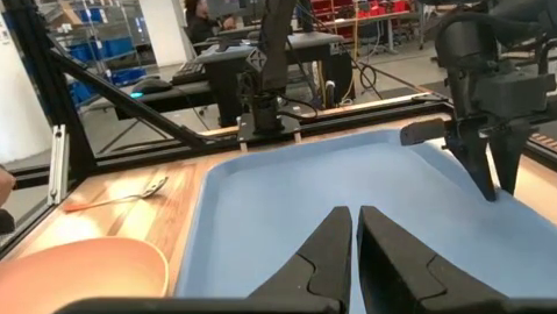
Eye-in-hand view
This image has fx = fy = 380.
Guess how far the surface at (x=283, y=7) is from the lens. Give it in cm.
61.3 centimetres

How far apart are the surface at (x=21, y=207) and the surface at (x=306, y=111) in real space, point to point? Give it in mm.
525 millimetres

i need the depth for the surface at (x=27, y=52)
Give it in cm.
64.3 centimetres

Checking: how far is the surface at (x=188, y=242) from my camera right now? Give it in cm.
38.6 centimetres

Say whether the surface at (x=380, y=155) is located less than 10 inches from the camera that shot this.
no

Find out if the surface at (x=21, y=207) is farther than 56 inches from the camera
no

